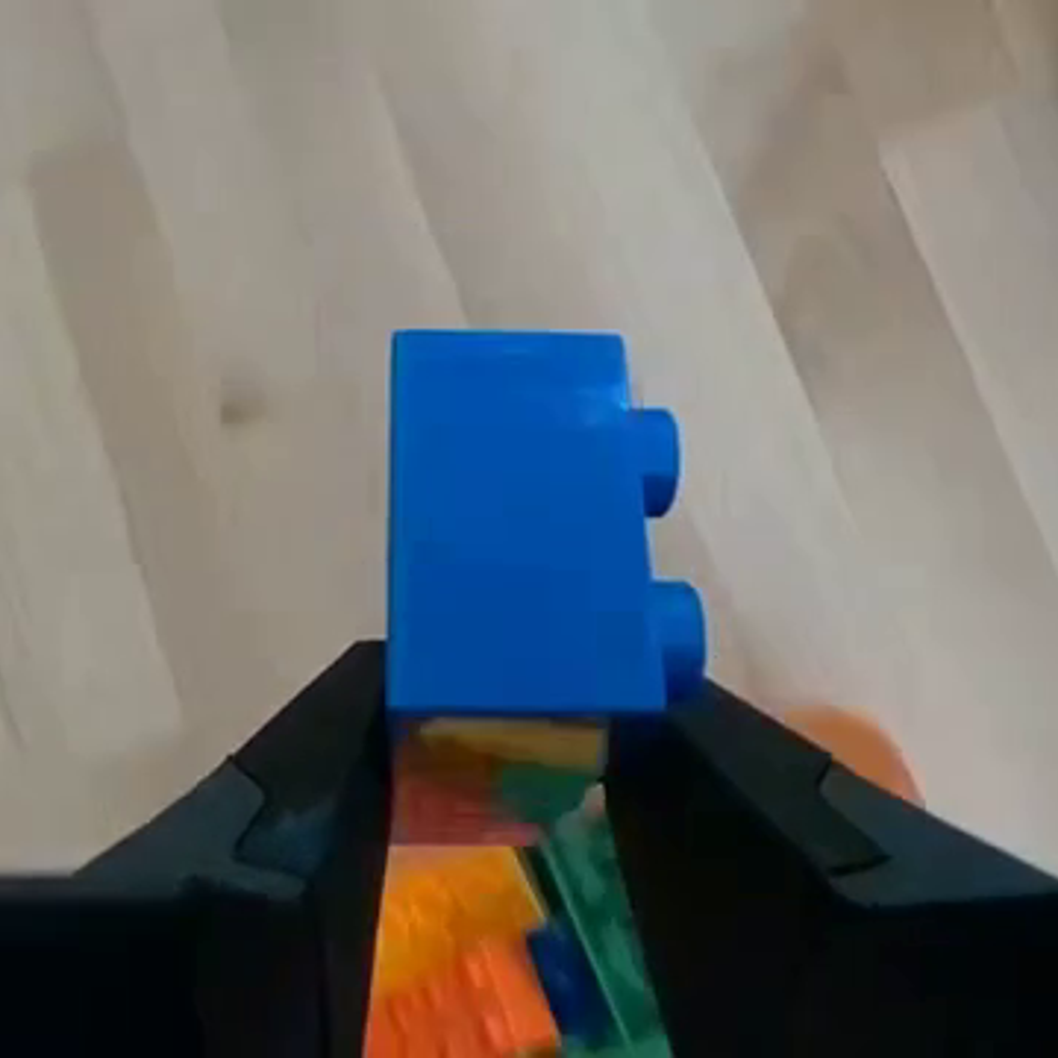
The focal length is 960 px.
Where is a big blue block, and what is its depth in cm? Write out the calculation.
Pixel: (542, 630)
Endpoints: (392, 524), (645, 524)
Size in pixels = 645 - 392 = 253 px
Physical size ~ 1.9 cm
Distance from the camera = focal length * physical size / size in pixels = 960 * 1.9 / 253 = 7.2 cm
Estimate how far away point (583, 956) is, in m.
0.27
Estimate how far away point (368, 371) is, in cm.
33.4
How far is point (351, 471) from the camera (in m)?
0.33
